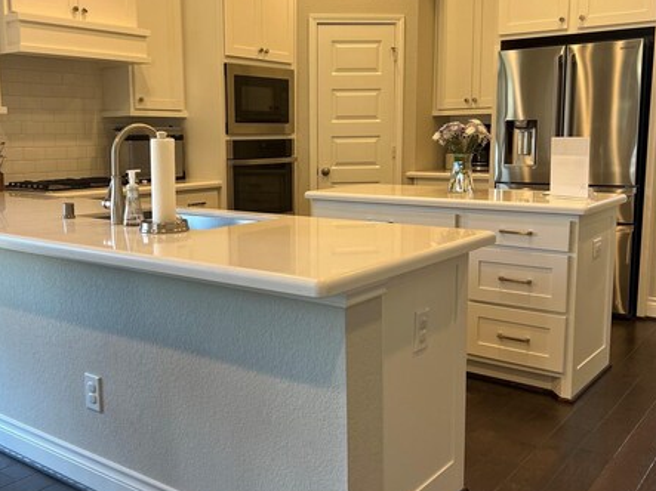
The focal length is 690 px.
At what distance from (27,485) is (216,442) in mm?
870

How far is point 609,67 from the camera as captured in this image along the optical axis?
442 centimetres

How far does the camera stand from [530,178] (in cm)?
474

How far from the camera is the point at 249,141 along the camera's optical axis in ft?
15.7

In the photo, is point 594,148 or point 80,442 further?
point 594,148

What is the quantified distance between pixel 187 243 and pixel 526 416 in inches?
70.7

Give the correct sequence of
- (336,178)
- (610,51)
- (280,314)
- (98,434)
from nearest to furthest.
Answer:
(280,314)
(98,434)
(610,51)
(336,178)

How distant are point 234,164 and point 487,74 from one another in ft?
7.27

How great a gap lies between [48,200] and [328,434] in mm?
2077

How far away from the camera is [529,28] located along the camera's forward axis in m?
4.71

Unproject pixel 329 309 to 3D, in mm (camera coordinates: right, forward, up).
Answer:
(2, 1669, -154)

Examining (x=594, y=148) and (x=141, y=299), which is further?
(x=594, y=148)

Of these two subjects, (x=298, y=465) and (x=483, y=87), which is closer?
(x=298, y=465)

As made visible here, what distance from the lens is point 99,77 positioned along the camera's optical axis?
4431mm

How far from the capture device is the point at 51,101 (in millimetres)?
4147

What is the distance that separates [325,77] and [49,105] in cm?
214

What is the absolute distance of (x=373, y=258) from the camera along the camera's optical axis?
1.72 m

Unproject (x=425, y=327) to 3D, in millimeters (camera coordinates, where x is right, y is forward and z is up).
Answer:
(281, 2038, -237)

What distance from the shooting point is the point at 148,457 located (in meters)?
2.14

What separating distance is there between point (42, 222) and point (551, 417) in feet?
7.13

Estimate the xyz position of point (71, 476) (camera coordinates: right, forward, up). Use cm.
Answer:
(-89, 236, -80)

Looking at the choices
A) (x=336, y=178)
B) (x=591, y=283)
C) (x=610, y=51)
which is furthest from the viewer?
(x=336, y=178)

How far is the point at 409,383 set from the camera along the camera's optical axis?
200 cm
